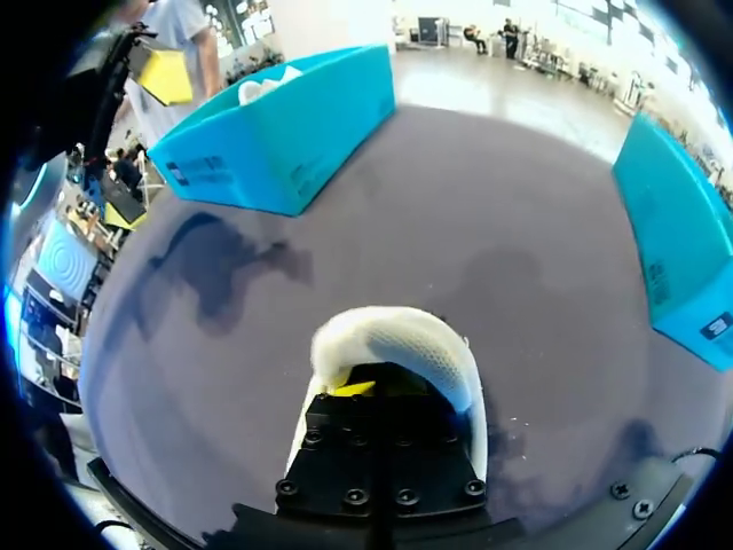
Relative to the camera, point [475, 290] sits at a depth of 18.1 centimeters.
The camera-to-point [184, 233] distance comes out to 28.2 centimeters.
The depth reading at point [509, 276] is 18.2 centimeters.
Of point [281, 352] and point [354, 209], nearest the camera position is point [281, 352].
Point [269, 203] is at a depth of 24.1 centimeters.
